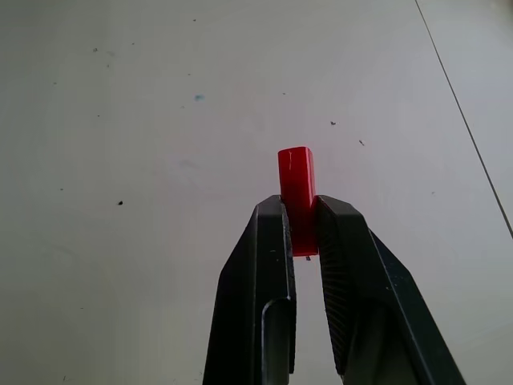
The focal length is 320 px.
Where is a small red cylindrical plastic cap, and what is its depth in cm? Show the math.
Position in the image: (294, 160)
Endpoints: (294, 148), (303, 255)
Size in the image = √((303 − 294)² + (255 − 148)²) = 107 px
Real size ≈ 3.3 cm
Distance = focal length × real size ÷ size in the image = 320 × 3.3 ÷ 107 = 9.9 cm
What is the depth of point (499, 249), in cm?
19.6
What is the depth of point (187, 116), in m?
0.193
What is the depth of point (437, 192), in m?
0.198
